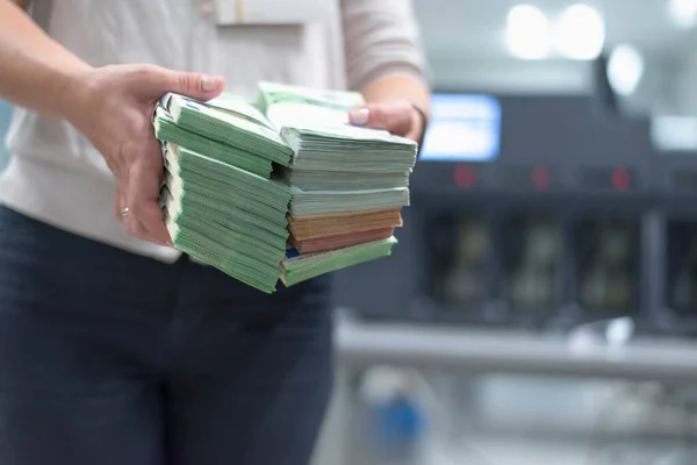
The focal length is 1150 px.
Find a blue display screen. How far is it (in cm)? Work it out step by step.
Location: (462, 129)
Endpoints: (423, 144), (500, 115)
Size in pixels = √((500 - 423)² + (144 - 115)²) = 82 px
True size ≈ 16.9 cm
Depth = focal length · true size / size in pixels = 1150 · 16.9 / 82 = 237.0 cm
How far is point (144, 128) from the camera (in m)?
0.921
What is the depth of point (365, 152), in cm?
94.7
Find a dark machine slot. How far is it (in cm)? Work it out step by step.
Location: (531, 263)
Endpoints: (530, 314), (533, 213)
Size in pixels = √((533 - 530)² + (314 - 213)²) = 101 px
True size ≈ 21.1 cm
Depth = focal length · true size / size in pixels = 1150 · 21.1 / 101 = 240.2 cm
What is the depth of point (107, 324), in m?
1.062
